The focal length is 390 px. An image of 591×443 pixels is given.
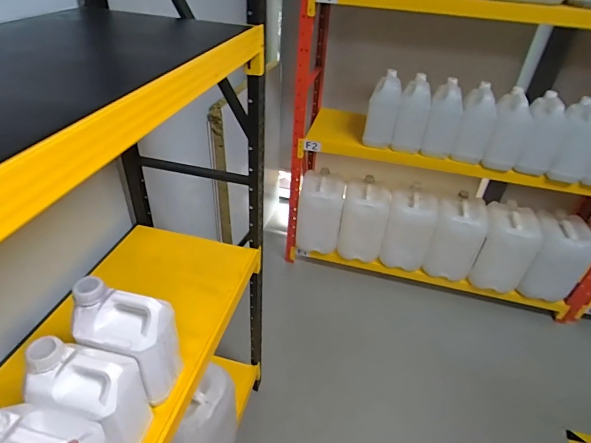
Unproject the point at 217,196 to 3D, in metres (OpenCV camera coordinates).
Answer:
(-0.371, -0.118, 1.837)

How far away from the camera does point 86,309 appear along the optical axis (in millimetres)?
641

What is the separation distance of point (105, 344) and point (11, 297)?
1.871 ft

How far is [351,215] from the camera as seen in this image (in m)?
1.98

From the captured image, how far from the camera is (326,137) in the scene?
1876 mm

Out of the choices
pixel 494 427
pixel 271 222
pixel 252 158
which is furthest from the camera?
pixel 271 222

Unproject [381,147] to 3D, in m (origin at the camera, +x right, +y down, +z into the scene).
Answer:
(0.385, -0.330, 1.725)

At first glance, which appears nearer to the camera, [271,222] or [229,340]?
[229,340]

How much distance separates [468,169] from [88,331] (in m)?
1.62

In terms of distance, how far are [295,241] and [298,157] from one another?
526 mm

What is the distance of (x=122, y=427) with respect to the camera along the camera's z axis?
62.0 centimetres

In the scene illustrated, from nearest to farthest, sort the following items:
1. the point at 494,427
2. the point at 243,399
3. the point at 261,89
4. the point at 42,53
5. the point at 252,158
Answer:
the point at 42,53 → the point at 261,89 → the point at 252,158 → the point at 243,399 → the point at 494,427

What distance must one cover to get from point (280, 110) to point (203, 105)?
32.41 inches

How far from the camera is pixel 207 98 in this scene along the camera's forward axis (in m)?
1.55

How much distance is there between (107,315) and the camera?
0.65 m

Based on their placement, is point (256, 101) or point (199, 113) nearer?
point (256, 101)

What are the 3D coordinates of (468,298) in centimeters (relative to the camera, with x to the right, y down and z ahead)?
(93.3, 41.3, 209.0)

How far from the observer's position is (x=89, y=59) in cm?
69.6

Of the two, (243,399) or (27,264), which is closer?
(27,264)

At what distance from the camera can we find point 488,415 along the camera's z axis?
1.67 metres

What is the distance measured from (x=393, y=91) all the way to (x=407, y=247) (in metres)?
0.85

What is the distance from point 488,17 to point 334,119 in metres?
0.71

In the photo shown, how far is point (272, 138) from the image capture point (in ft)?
7.99
